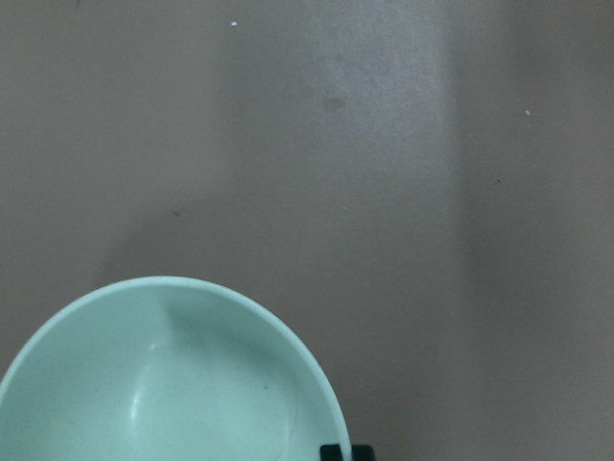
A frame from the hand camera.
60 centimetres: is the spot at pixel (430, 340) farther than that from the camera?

no

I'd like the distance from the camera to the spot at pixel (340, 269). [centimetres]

24.6 centimetres

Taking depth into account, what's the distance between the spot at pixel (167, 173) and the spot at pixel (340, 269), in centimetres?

11.6 centimetres

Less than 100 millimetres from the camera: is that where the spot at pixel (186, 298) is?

no

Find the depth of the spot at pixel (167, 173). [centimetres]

26.2 centimetres

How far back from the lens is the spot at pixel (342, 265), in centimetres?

24.6 centimetres

